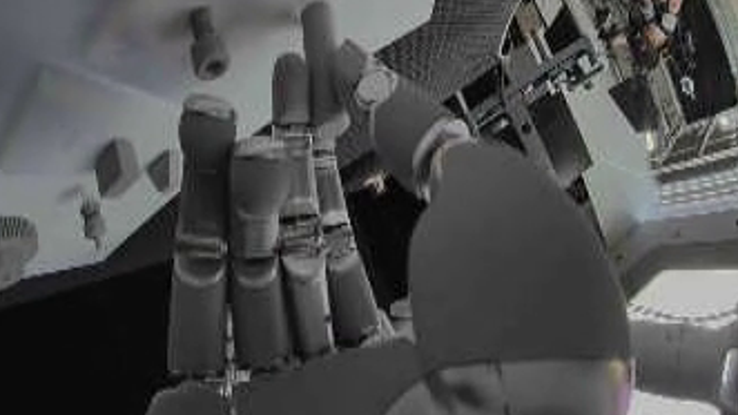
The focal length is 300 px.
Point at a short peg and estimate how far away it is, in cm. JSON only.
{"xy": [208, 43], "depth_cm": 8.7}
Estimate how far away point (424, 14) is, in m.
0.221
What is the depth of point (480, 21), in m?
0.309
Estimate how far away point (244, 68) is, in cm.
14.2
